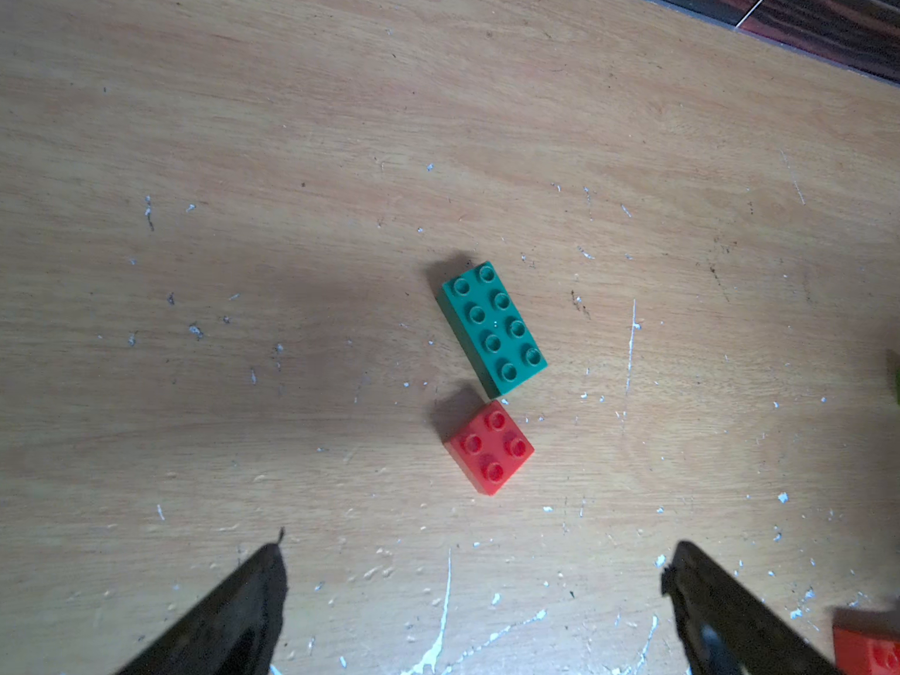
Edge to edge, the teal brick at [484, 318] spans 3.6 centimetres.
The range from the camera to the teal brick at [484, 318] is 21.0 centimetres.
